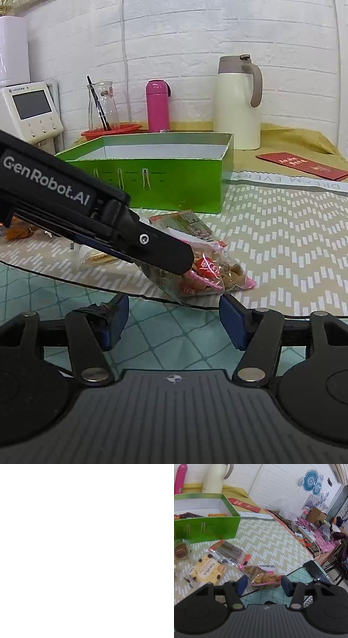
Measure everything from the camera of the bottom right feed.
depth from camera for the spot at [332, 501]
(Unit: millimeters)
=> 1482mm, roughly.
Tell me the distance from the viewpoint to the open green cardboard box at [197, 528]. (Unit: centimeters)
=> 18.2cm.
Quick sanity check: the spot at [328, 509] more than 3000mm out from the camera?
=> no
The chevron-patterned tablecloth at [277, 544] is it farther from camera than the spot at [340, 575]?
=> no
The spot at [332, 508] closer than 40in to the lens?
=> no
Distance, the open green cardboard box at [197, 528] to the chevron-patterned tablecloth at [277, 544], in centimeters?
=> It comes to 25.5cm.
